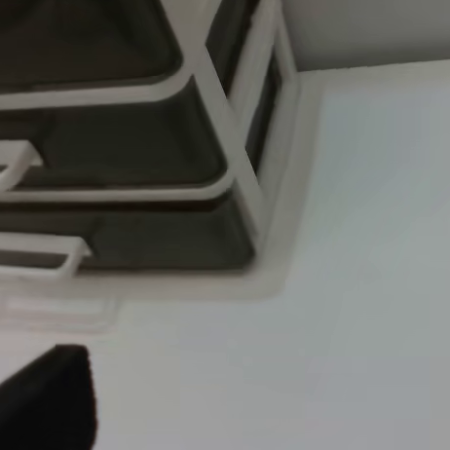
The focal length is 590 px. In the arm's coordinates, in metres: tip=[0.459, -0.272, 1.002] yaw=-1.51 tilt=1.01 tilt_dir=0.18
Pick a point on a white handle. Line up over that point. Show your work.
White handle: at (18, 155)
Going straight down, the gripper lands: below the picture
Gap right in the picture ~ -0.199 m
Gap up in the picture ~ 0.198 m
Picture right, in the arm's axes = (cos(yaw), sin(yaw)) = (cos(-1.51), sin(-1.51)) = (0.061, -0.998)
Picture up, in the arm's axes = (-sin(yaw), cos(yaw)) = (0.998, 0.061)
Move = gap right * picture right + gap up * picture up = -0.199 * (0.061, -0.998) + 0.198 * (0.998, 0.061) = (0.185, 0.211) m
New position = tip + move = (0.459, -0.272) + (0.185, 0.211) = (0.644, -0.061) m
Length of the move = sqrt(0.185**2 + 0.211**2) = 0.281 m
Lined up already (within 0.02 m)? 0.281 >= 0.02, so no
